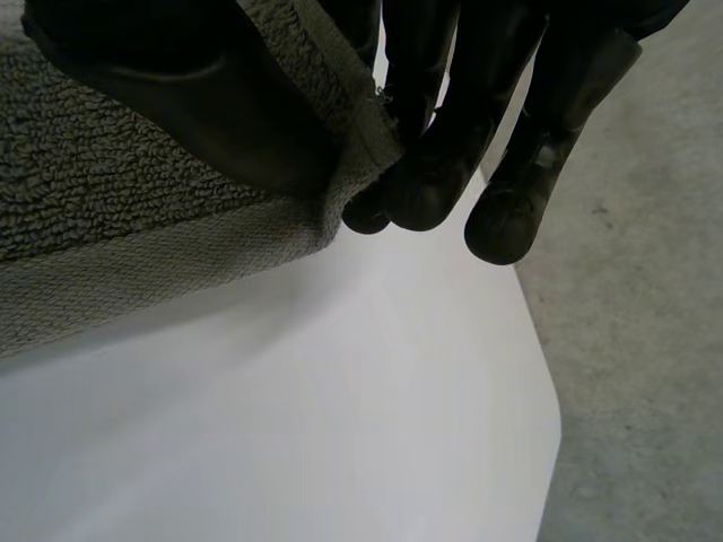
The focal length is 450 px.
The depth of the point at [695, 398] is 47 cm.
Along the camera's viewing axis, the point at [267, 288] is 20 cm out.
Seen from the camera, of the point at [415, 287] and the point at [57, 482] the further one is the point at [415, 287].
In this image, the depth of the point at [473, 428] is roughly 34 cm.
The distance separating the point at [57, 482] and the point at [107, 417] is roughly 2 cm.
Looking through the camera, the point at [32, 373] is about 12 cm away.
